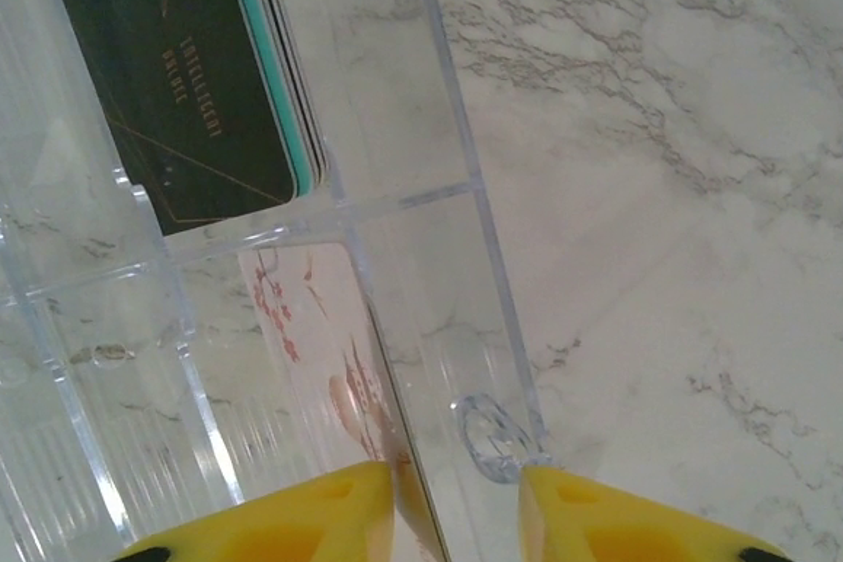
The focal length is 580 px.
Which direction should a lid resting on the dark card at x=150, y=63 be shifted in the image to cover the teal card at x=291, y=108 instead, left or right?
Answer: Right
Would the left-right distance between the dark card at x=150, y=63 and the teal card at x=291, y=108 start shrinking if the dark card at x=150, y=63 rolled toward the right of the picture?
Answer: Yes
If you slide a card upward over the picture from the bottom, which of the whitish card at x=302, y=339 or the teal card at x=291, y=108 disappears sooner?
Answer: The whitish card
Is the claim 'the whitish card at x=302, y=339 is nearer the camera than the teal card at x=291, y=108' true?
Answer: No
